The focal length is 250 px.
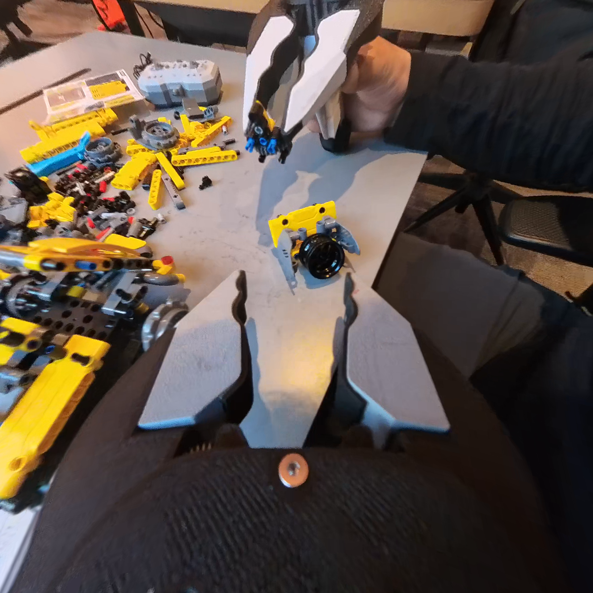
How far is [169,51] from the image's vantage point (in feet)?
1.522

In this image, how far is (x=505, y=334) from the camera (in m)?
0.259

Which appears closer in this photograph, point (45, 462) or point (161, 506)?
point (161, 506)

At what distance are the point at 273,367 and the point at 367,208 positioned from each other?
0.571ft

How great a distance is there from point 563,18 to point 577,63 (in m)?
0.539

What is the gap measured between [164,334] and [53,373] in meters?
0.100

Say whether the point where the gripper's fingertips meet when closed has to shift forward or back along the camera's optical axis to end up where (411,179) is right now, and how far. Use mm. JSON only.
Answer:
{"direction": "forward", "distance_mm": 109}

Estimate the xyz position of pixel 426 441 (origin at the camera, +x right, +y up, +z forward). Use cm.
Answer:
(3.1, -3.4, 5.8)

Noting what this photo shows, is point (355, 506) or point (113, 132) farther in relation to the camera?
point (113, 132)

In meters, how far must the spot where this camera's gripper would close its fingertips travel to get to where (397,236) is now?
0.247

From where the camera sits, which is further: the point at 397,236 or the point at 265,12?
the point at 397,236

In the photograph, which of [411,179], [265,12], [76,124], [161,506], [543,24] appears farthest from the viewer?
[543,24]

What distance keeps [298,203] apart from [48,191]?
10.37 inches

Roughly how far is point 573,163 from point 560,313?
0.150m

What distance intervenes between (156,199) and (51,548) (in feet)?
0.877

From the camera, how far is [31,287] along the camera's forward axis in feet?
0.566

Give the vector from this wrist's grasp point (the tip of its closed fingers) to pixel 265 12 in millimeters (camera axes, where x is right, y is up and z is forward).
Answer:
(-24, 204, 40)

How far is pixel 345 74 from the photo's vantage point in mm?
167

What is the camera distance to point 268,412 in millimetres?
157

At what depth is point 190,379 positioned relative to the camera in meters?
0.072

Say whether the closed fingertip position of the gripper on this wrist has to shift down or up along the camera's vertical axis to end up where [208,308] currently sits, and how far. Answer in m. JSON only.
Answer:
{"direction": "down", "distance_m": 0.020}

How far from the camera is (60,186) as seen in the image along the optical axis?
10.37 inches

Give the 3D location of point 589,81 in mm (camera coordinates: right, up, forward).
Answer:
(249, 183, 212)

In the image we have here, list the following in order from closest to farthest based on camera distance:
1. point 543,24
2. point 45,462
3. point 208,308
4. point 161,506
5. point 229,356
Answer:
point 161,506, point 229,356, point 208,308, point 45,462, point 543,24

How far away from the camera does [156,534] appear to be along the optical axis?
4.2 cm

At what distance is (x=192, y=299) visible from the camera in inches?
7.87

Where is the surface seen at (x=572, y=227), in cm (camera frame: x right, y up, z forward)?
(29.4, 7.4, 26.5)
